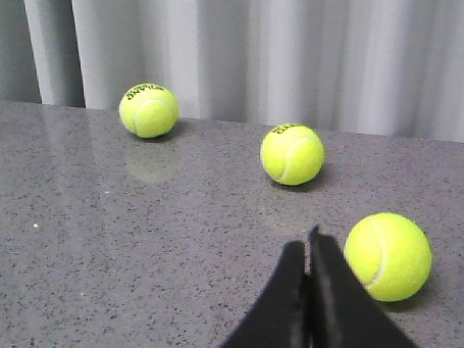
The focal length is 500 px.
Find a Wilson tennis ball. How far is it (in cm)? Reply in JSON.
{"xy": [388, 251], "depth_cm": 36.9}
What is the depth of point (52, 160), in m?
0.569
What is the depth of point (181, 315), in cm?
37.2
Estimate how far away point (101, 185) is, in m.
0.528
